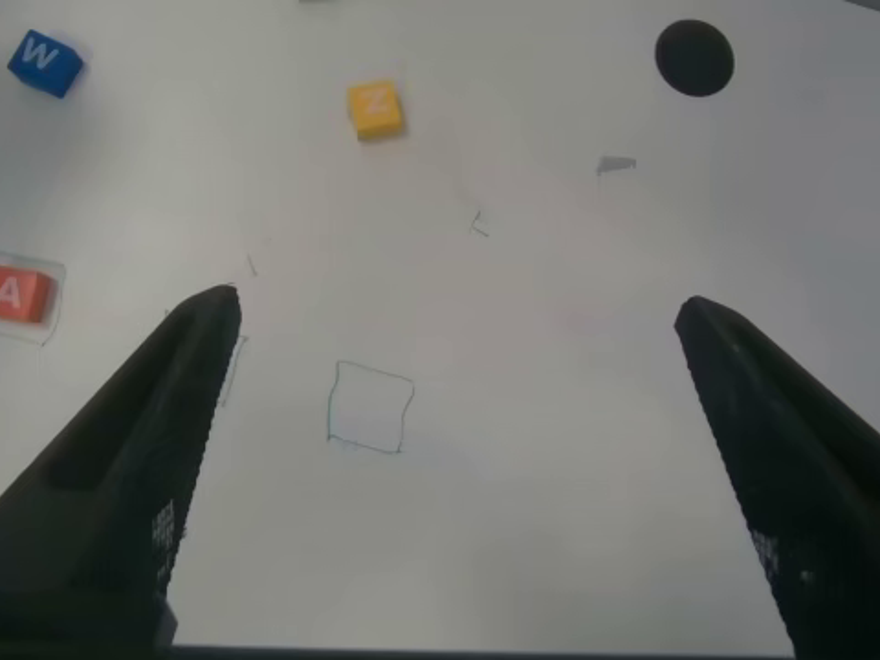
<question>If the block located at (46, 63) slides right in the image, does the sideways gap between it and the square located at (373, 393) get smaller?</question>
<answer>Yes</answer>
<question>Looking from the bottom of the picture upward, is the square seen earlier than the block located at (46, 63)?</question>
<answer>Yes</answer>
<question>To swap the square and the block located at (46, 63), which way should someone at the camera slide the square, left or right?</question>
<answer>Left</answer>
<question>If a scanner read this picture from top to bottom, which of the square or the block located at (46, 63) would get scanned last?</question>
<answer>The square</answer>
